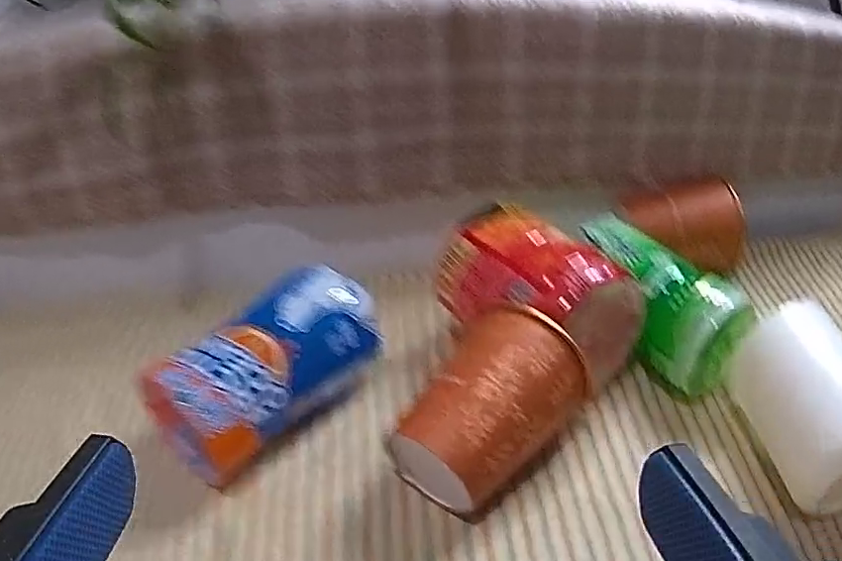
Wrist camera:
**If this photo were flipped top-to-bottom, would the orange cup near x=512, y=387 be to the right or left of the white cup near x=820, y=413?**
left

**Which one, the white cup near x=820, y=413 or the orange cup near x=512, y=387, is not the leftmost of the two?**
the white cup

**To push the green bottle near x=699, y=314 out of the shot without it ever being centred, should the camera turn right or left?**
left

